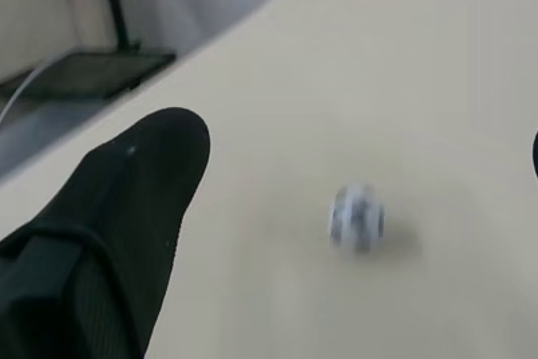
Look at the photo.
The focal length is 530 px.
the ball at (356, 225) est. width	21 mm
depth to the ball at (356, 225)	205 mm
